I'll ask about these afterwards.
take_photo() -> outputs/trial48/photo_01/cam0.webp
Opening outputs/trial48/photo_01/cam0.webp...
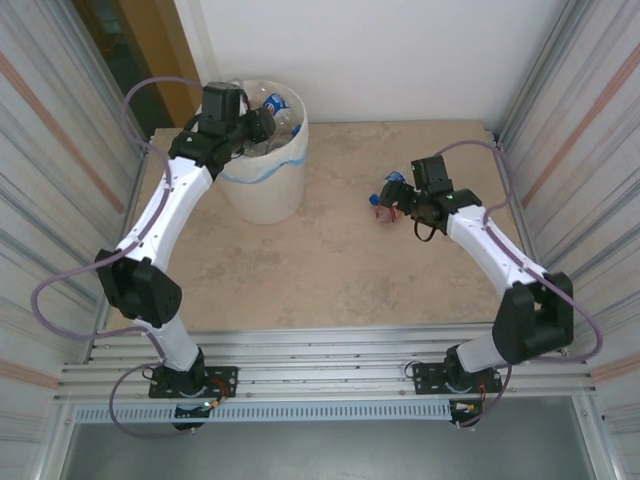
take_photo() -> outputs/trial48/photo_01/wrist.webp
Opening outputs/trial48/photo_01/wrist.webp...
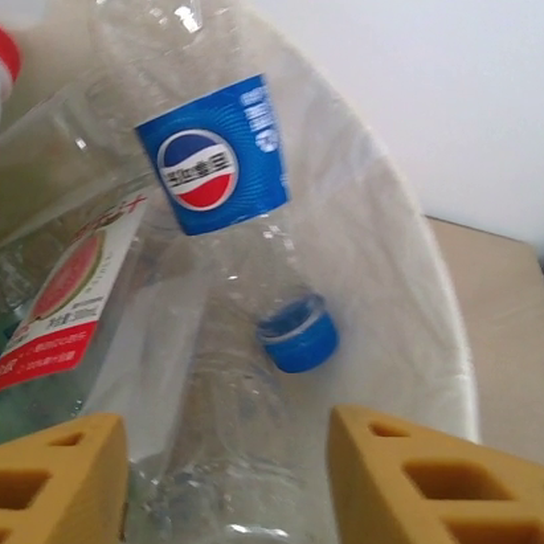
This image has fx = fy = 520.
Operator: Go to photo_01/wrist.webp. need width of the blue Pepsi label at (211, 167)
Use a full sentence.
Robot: A grasp on the blue Pepsi label at (211, 167) requires a jaw opening of about 4.2 cm.
